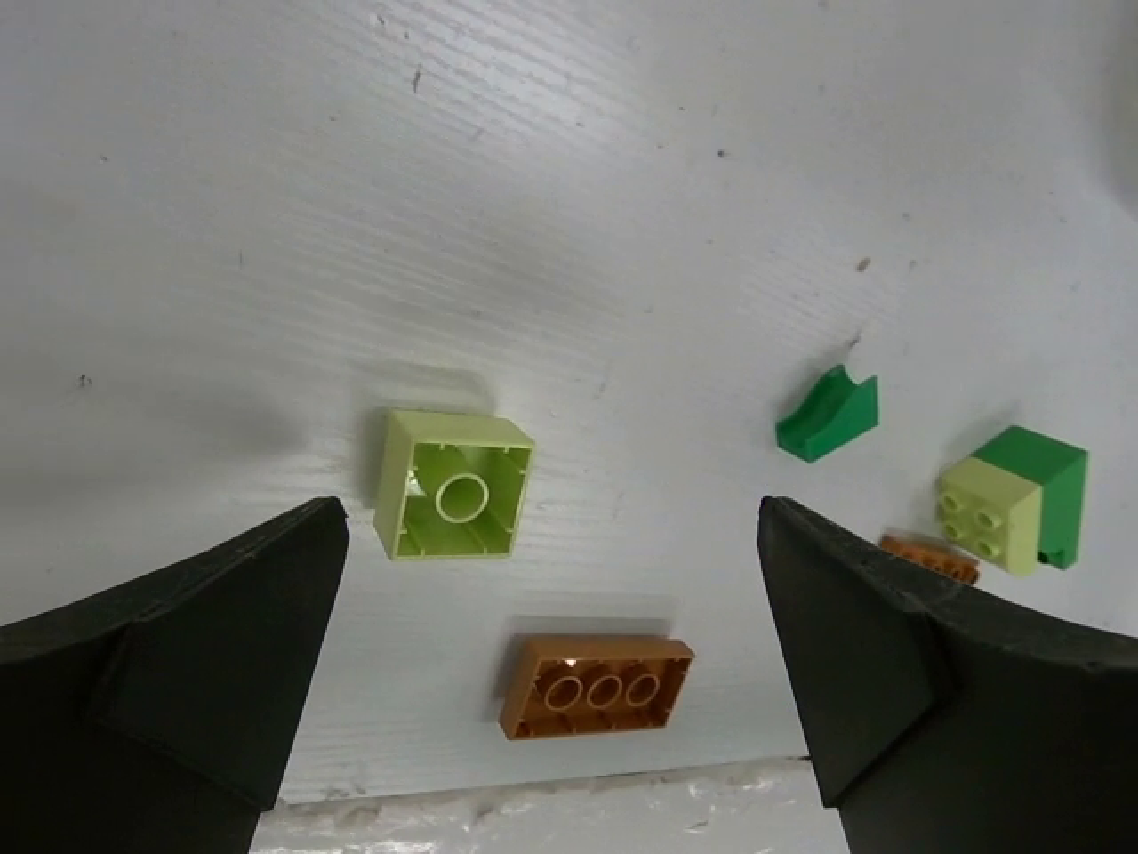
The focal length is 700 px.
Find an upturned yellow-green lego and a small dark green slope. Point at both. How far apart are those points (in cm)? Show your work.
Upturned yellow-green lego: pixel (454, 484), depth ~ 17.1 cm
Small dark green slope: pixel (827, 413), depth ~ 23.1 cm
Offset across the image ~ 11.5 cm
Depth offset = 23.1 - 17.1 = 6.0 cm
Distance = sqrt(offset across the image**2 + depth offset**2) = sqrt(11.5**2 + 6.0**2) = 13.0 cm
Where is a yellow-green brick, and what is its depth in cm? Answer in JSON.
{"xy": [991, 515], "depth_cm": 27.4}
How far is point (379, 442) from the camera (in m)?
0.175
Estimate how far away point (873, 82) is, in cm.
20.5
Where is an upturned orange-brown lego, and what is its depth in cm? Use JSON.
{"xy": [596, 684], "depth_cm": 22.5}
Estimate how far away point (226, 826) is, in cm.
10.2
